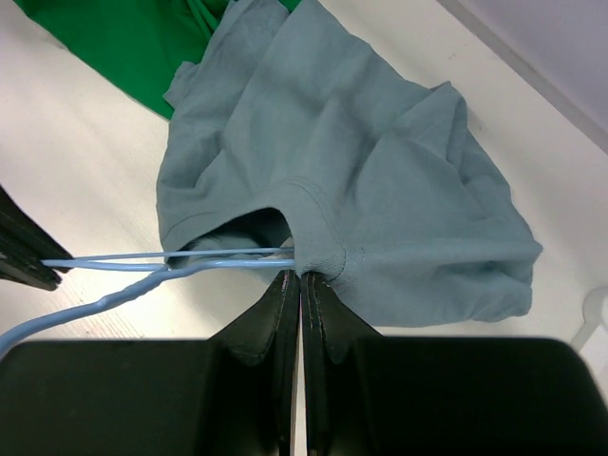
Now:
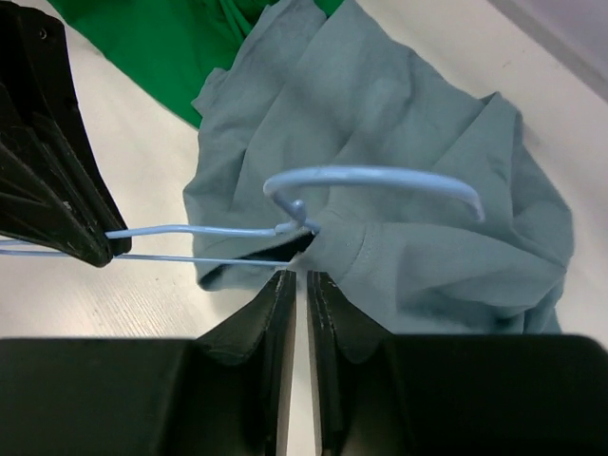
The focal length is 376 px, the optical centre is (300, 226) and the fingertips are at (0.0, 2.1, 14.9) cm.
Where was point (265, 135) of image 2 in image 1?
[237, 123]
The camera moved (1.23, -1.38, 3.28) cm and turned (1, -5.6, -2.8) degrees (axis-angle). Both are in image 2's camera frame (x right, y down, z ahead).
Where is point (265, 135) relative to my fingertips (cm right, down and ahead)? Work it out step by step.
In image 1: (237, 123)
Lens distortion: small
Corrected for the turn = (237, 123) rotated by (-1, 5.6, 2.8) degrees = (279, 129)
Parallax in x = 279 - 265 = 14 px
Pixels from centre = 279 - 300 = -21 px
Depth = (focal length · move right - pixels from centre · move ahead) / parallax = (376 · 1.23 - (-21) · 3.28) / 14 = (462.48 - (-68.88)) / 14 = 531.36 / 14 = 38.0 cm
Right of the camera = (x - centre x) · depth / focal length = (265 - 300) · 38.0 / 376 = -3.5 cm
Down from the camera = (y - centre y) · depth / focal length = (135 - 226) · 38.0 / 376 = -9.2 cm
From the fingertips = (right, down, depth) - fingertips = (-3.5, -9.2, 38.0) - (0.0, 2.1, 14.9) = (-3.5, -11.3, 23.1) cm
Would closing now pinch that exact spot? no
